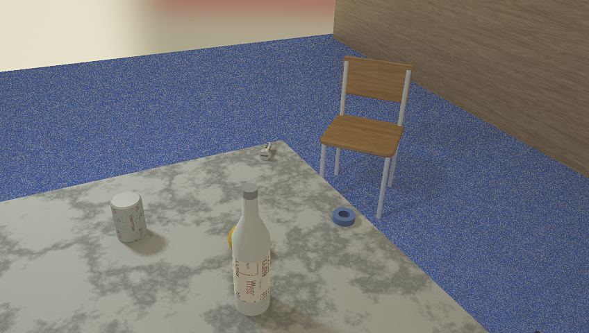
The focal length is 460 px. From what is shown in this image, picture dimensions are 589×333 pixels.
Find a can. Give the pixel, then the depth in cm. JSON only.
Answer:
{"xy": [128, 216], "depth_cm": 110.9}

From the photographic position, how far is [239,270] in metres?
0.907

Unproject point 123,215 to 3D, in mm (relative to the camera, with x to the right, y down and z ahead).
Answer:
(-414, 118, 1104)

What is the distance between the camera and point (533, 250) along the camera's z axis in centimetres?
258.7

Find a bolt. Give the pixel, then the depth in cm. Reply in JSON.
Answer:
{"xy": [266, 152], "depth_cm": 150.6}

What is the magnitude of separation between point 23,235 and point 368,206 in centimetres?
209.5

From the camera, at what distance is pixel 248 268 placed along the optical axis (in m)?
0.897

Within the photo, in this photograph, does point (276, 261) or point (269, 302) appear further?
point (276, 261)

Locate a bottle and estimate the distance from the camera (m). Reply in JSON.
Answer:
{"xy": [251, 257], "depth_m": 0.881}

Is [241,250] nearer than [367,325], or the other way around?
[241,250]

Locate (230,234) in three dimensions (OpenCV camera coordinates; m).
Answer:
(-0.156, 0.166, 1.105)

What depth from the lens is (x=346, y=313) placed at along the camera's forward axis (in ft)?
3.211

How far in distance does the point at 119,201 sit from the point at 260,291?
436 mm

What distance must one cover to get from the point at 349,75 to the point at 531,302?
1.602 m

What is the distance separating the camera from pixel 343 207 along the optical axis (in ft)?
4.191

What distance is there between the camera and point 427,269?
2.429 m

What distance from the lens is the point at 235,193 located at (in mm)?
1352

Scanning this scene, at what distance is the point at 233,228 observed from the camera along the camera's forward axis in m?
1.111

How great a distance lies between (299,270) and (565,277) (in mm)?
1973

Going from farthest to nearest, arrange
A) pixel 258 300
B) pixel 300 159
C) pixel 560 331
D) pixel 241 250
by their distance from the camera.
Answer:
pixel 560 331
pixel 300 159
pixel 258 300
pixel 241 250
